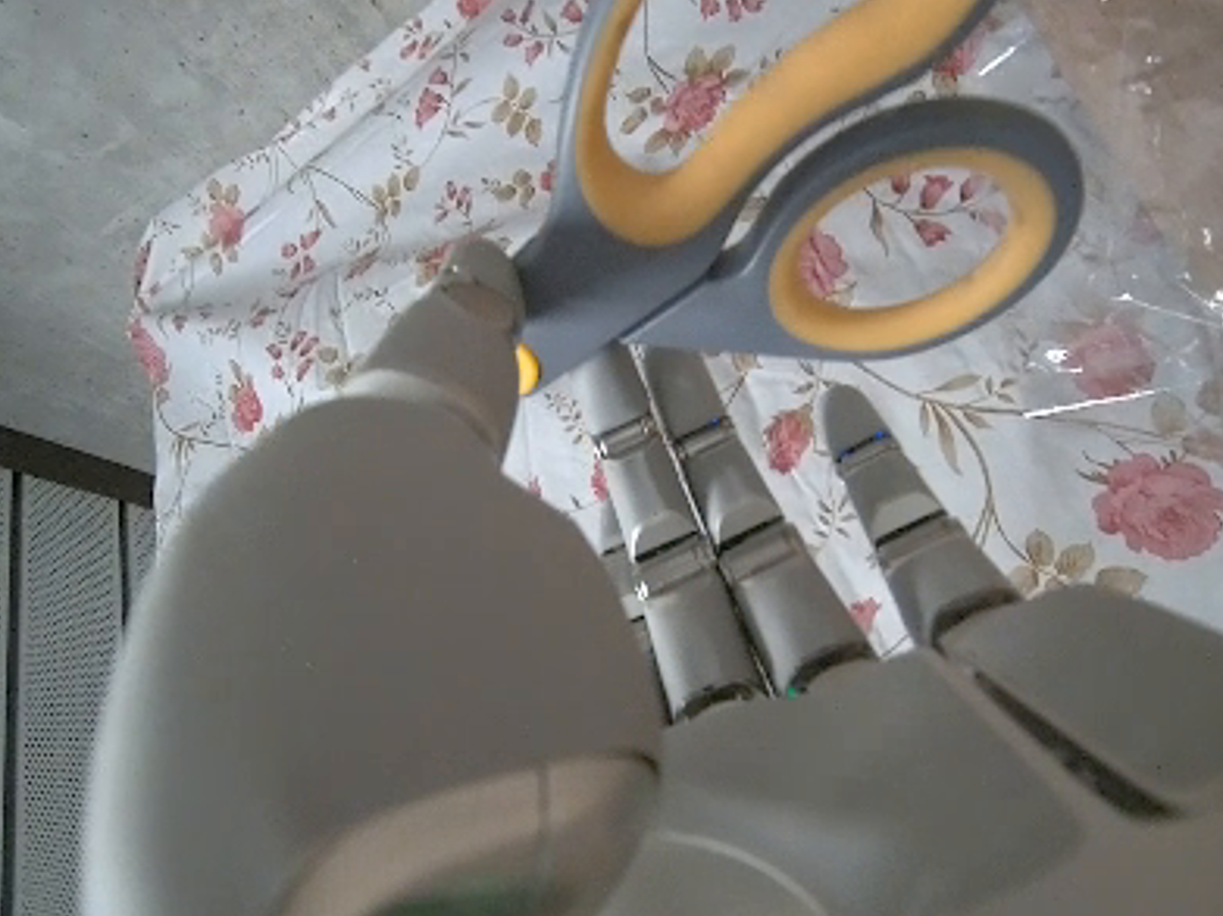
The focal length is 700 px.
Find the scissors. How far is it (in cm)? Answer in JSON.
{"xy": [636, 276], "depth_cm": 12.7}
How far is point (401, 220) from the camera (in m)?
0.73
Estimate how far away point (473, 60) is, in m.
0.71
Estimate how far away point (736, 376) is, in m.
0.52
